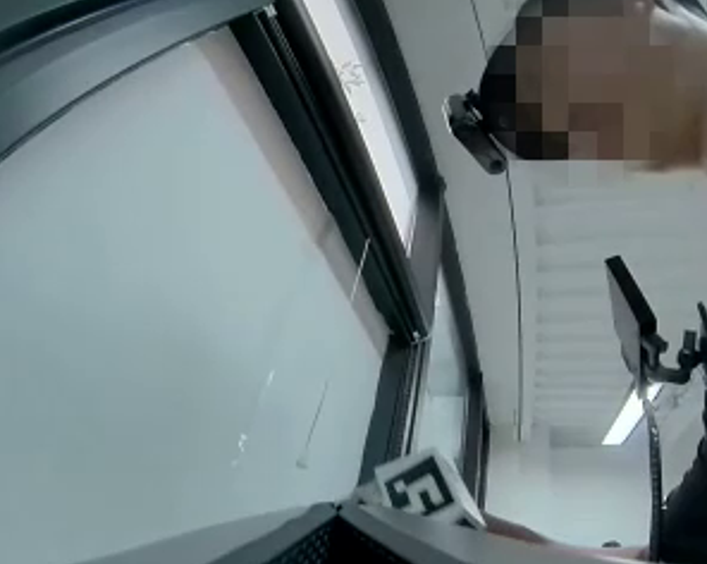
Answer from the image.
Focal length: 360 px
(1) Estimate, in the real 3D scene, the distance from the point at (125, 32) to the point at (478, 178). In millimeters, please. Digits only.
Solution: 1596
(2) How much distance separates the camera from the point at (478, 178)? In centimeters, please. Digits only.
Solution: 163.2
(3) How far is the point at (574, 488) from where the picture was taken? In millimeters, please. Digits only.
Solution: 2812
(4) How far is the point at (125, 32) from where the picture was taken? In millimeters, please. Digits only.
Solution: 261
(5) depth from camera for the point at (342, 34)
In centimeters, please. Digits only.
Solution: 113.4
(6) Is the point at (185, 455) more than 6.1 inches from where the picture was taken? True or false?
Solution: True.
